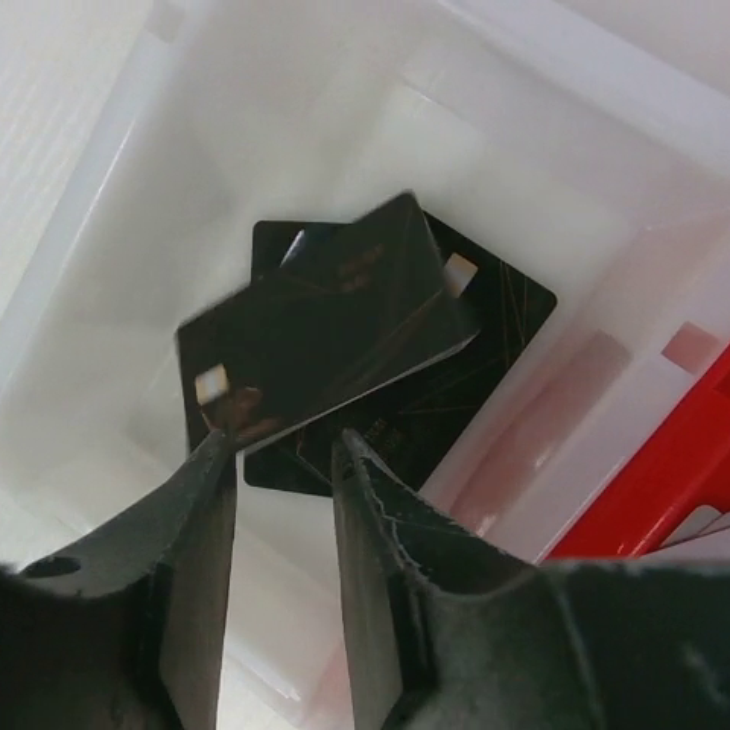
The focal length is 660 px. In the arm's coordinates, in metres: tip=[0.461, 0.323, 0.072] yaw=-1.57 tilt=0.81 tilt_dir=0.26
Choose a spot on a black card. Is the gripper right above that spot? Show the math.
Black card: pixel (349, 318)
Spot straight below the gripper: (301, 426)
Gap right in the picture ≈ 0.010 m
Gap up in the picture ≈ 0.027 m
Picture right, in the arm's axes = (cos(yaw), sin(yaw)) = (cos(-1.57), sin(-1.57)) = (0.001, -1.000)
Picture up, in the arm's axes = (-sin(yaw), cos(yaw)) = (1.000, 0.001)
Move = gap right × picture right + gap up × picture up = 0.010 × (0.001, -1.000) + 0.027 × (1.000, 0.001) = (0.027, -0.010) m
Goal = tip + move = (0.461, 0.323) + (0.027, -0.010) = (0.488, 0.313) m
Distance to move = √(0.027² + (-0.010)²) = 0.029 m
Lined up (within 0.02 m)? 0.029 ≥ 0.02, so no
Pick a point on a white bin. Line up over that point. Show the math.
White bin: pixel (295, 107)
Spot straight below the gripper: (301, 426)
Gap right in the picture ≈ -0.010 m
Gap up in the picture ≈ 0.087 m
Picture right, in the arm's axes = (cos(yaw), sin(yaw)) = (cos(-1.57), sin(-1.57)) = (0.001, -1.000)
Picture up, in the arm's axes = (-sin(yaw), cos(yaw)) = (1.000, 0.001)
Move = gap right × picture right + gap up × picture up = -0.010 × (0.001, -1.000) + 0.087 × (1.000, 0.001) = (0.087, 0.010) m
Goal = tip + move = (0.461, 0.323) + (0.087, 0.010) = (0.548, 0.333) m
Distance to move = √(0.087² + 0.010²) = 0.088 m
Lined up before the move (within 0.02 m)? 0.088 ≥ 0.02, so no
